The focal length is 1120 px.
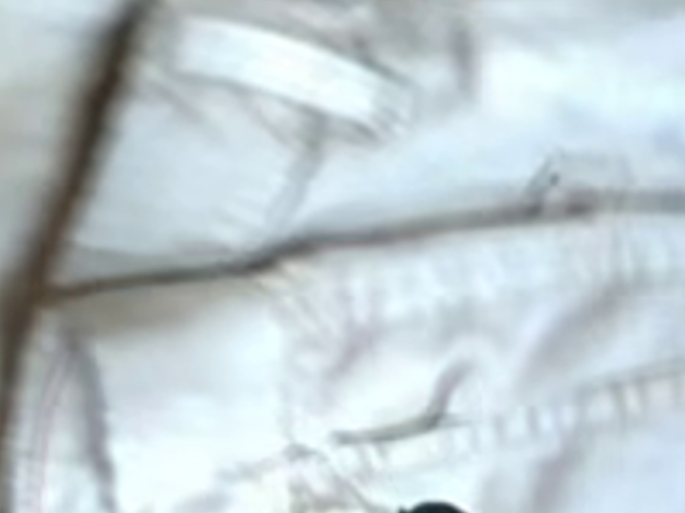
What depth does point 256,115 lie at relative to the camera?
25.4cm

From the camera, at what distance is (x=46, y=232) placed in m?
0.255

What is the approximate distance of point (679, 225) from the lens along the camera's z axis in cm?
30.0

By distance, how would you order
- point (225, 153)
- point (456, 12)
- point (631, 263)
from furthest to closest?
1. point (631, 263)
2. point (456, 12)
3. point (225, 153)

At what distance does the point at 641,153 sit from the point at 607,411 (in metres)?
0.063

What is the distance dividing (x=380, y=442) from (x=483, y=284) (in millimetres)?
44

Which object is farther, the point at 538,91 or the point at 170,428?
the point at 538,91

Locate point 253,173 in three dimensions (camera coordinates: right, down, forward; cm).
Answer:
(-2.1, -1.9, 25.7)

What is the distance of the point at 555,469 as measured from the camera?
0.290 metres

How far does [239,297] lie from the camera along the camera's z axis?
25.6 cm

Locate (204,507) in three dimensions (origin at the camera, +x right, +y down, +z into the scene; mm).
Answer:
(-32, 57, 260)

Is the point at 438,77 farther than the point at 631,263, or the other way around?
the point at 631,263

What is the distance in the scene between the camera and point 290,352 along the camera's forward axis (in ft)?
0.852

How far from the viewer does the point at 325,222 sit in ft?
0.872

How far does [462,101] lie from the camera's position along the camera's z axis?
0.900 feet

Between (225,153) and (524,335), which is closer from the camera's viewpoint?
(225,153)

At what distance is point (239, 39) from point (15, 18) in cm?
5.1

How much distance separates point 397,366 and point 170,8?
97mm

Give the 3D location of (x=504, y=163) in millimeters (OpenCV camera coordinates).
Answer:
(36, -22, 282)

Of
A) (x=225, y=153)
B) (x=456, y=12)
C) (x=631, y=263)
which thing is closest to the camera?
(x=225, y=153)

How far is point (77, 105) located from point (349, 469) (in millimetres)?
104

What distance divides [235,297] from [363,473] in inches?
1.99

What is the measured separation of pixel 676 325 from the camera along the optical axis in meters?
0.302
